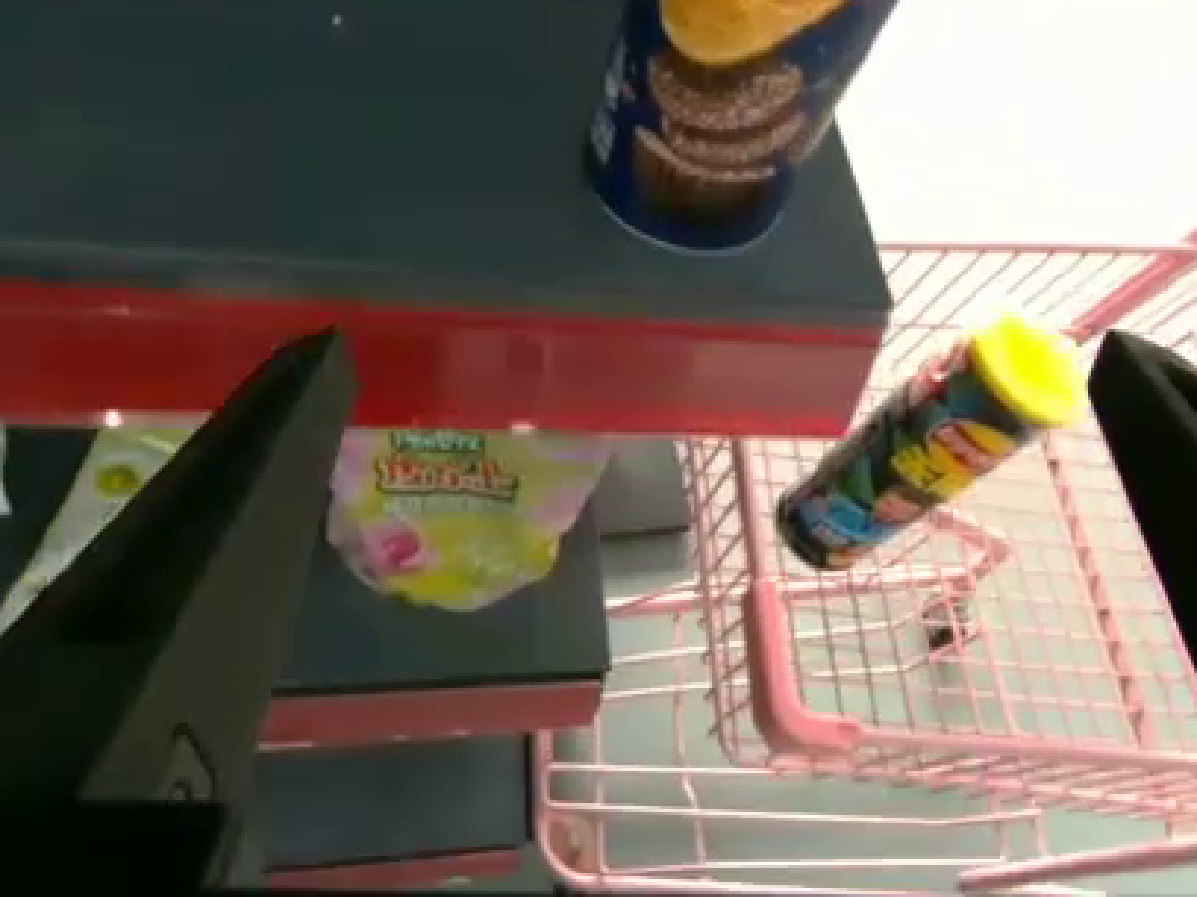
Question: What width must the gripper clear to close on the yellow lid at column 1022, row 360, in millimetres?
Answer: roughly 59 millimetres

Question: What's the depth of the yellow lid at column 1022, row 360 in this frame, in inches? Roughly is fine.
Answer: 19 inches from the camera.

